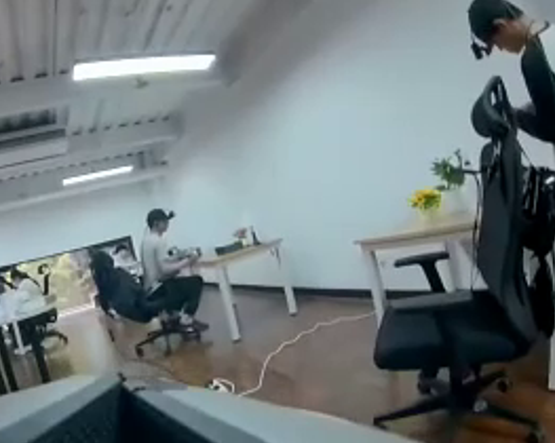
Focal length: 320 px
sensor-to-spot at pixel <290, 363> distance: 7.2 ft
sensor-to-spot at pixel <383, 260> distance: 9.7 ft
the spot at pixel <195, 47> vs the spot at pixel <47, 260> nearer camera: the spot at pixel <195, 47>
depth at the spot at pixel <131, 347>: 9.6 ft
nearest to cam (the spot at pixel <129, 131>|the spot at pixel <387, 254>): the spot at pixel <387, 254>
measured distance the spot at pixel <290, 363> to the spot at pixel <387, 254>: 4.2 ft
